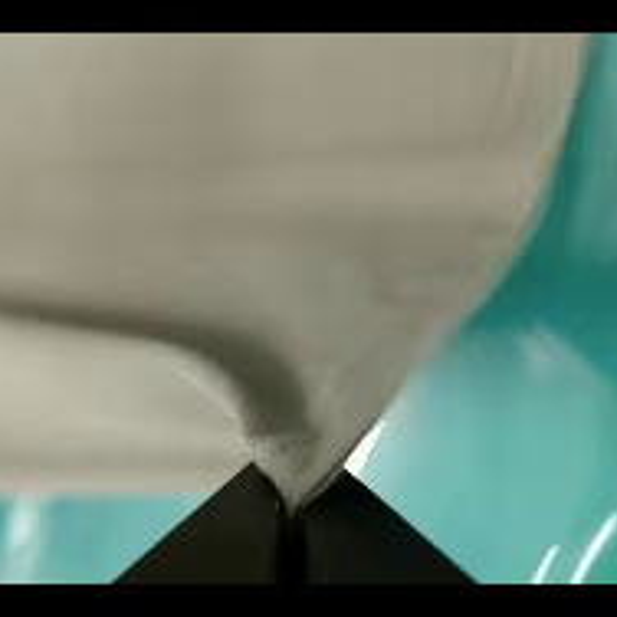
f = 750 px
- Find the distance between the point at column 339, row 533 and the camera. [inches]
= 4.6
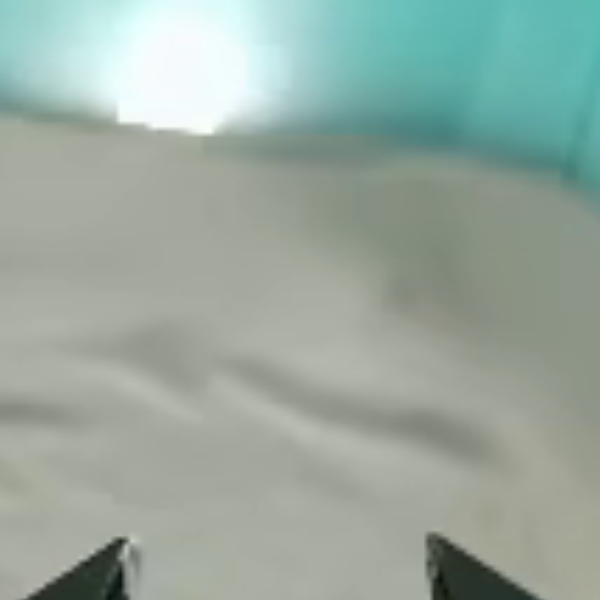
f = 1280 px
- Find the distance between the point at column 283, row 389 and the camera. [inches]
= 11.6
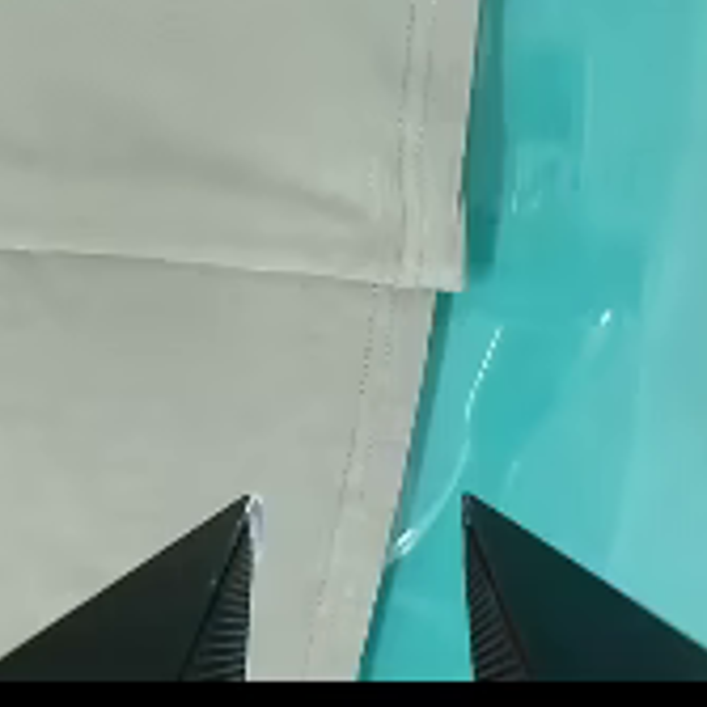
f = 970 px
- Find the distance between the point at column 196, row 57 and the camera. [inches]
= 11.9
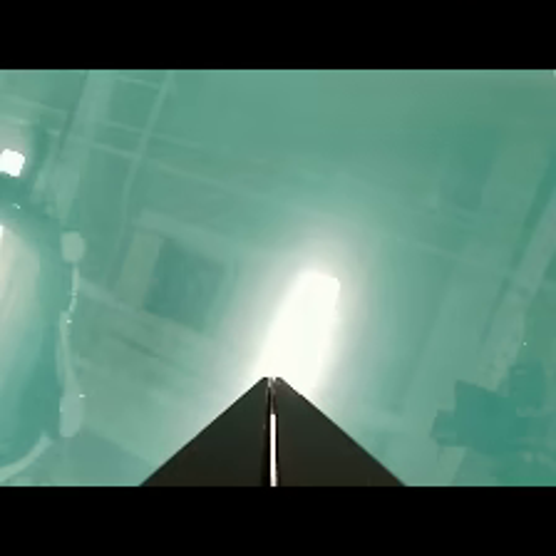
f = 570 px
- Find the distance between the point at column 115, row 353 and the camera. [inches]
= 18.9
